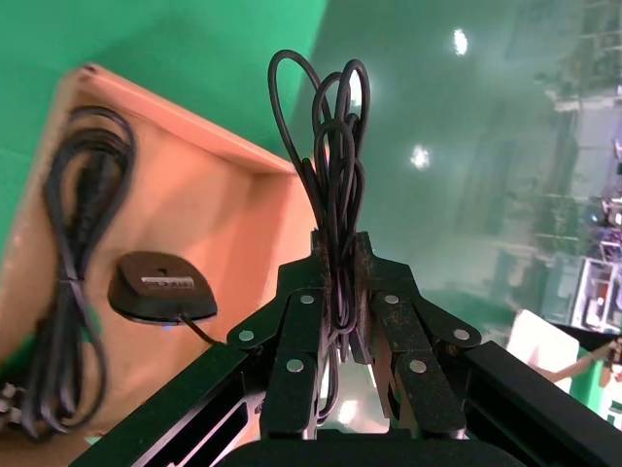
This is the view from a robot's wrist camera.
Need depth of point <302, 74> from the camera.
About 16.6 inches
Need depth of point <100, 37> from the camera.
About 11.2 inches
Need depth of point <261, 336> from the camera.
About 3.9 inches
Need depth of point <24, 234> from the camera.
About 10.5 inches
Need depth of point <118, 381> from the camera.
About 13.0 inches
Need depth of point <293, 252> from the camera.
About 14.9 inches
